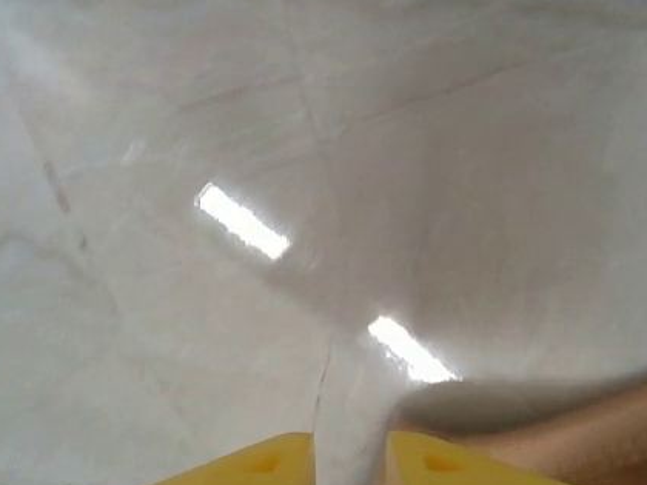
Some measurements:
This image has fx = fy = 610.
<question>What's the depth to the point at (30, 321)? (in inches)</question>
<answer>4.9 in</answer>
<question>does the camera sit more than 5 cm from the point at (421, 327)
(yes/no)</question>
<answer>Yes</answer>
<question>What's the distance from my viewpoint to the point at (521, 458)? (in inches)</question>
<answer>4.3 in</answer>
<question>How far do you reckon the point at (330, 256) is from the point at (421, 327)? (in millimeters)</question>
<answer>20 mm</answer>
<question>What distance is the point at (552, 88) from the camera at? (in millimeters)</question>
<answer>84 mm</answer>
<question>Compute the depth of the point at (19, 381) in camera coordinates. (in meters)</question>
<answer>0.131 m</answer>
